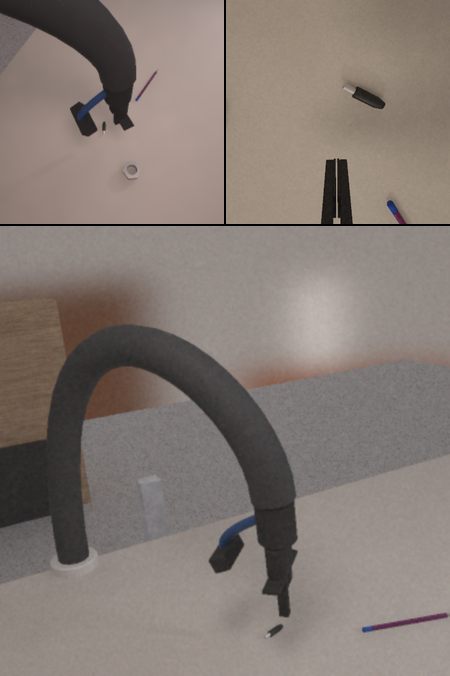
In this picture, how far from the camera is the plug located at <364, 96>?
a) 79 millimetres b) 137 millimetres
b) 137 millimetres
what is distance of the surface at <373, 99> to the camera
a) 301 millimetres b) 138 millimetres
b) 138 millimetres
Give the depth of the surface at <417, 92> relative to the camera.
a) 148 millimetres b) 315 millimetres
a) 148 millimetres
